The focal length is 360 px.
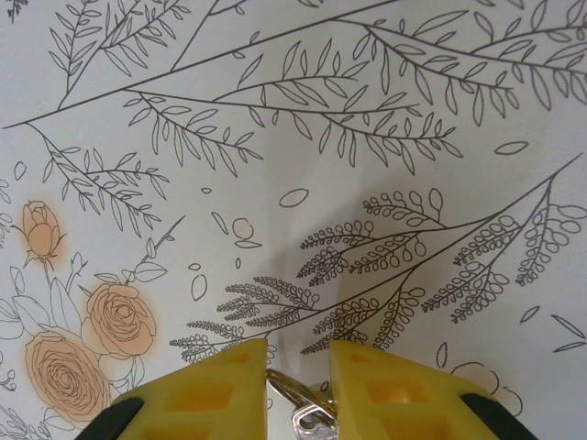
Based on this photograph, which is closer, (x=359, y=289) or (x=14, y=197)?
(x=359, y=289)

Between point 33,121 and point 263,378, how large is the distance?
0.333 ft

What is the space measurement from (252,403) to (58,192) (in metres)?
0.091

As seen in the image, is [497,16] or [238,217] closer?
[497,16]

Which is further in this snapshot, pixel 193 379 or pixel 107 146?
pixel 107 146

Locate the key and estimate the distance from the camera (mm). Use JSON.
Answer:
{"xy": [310, 420], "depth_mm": 101}

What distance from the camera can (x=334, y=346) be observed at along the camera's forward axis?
84mm

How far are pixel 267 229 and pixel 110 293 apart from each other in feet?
0.198

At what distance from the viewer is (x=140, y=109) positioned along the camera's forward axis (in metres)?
0.095

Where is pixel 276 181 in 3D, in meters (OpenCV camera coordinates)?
(-0.005, -0.009, 0.088)

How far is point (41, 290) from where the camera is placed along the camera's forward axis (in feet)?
0.405

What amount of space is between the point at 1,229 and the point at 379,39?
0.135m

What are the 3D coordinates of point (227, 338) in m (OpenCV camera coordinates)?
(-0.020, 0.034, 0.104)

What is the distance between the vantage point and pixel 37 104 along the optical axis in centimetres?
10.5

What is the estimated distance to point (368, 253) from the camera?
8.5cm

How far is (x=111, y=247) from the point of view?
0.109m

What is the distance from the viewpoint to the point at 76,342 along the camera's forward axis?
0.124 meters

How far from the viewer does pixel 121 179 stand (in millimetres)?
102
